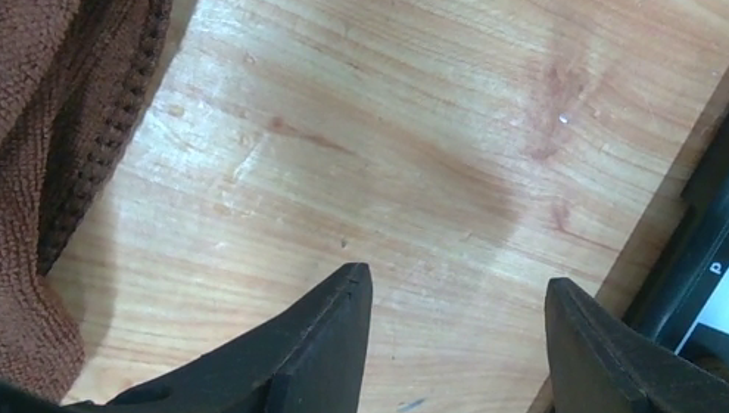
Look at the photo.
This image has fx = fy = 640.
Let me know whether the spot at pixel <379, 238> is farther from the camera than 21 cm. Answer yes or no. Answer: No
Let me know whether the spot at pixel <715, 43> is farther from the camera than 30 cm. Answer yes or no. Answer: No
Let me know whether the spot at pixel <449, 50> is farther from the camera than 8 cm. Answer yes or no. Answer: Yes
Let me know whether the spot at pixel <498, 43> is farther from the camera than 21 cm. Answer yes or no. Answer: No
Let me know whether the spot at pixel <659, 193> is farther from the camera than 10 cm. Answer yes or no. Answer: Yes
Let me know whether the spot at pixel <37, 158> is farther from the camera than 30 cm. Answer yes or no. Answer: No
